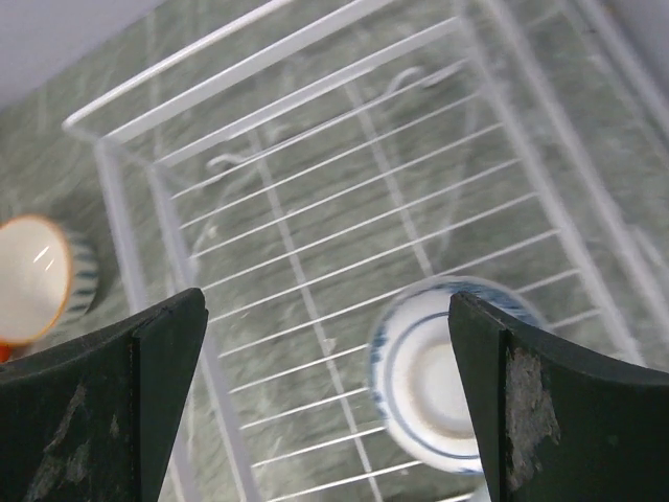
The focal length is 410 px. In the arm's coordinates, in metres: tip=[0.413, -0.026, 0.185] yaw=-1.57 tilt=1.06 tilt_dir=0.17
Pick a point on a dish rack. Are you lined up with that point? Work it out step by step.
Dish rack: pixel (356, 159)
Where the gripper would land if lowered straight down: (403, 303)
Error right in the image ≈ -0.036 m
Error up in the image ≈ 0.119 m
Image right, in the arm's axes = (cos(yaw), sin(yaw)) = (cos(-1.57), sin(-1.57)) = (0.001, -1.000)
Image up, in the arm's axes = (-sin(yaw), cos(yaw)) = (1.000, 0.001)
Move = error right × image right + error up × image up = -0.036 × (0.001, -1.000) + 0.119 × (1.000, 0.001) = (0.119, 0.036) m
New position = tip + move = (0.413, -0.026) + (0.119, 0.036) = (0.532, 0.010) m
Length of the move = √(0.119² + 0.036²) = 0.124 m
Lined up (within 0.02 m)? 0.124 ≥ 0.02, so no
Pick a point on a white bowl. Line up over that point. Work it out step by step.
White bowl: pixel (47, 260)
Where the gripper would land if lowered straight down: (403, 303)
Error right in the image ≈ -0.330 m
Error up in the image ≈ 0.040 m
Image right, in the arm's axes = (cos(yaw), sin(yaw)) = (cos(-1.57), sin(-1.57)) = (0.001, -1.000)
Image up, in the arm's axes = (-sin(yaw), cos(yaw)) = (1.000, 0.001)
Move = error right × image right + error up × image up = -0.330 × (0.001, -1.000) + 0.040 × (1.000, 0.001) = (0.040, 0.330) m
New position = tip + move = (0.413, -0.026) + (0.040, 0.330) = (0.453, 0.304) m
Length of the move = √(0.040² + 0.330²) = 0.332 m
Lined up already (within 0.02 m)? 0.332 ≥ 0.02, so no
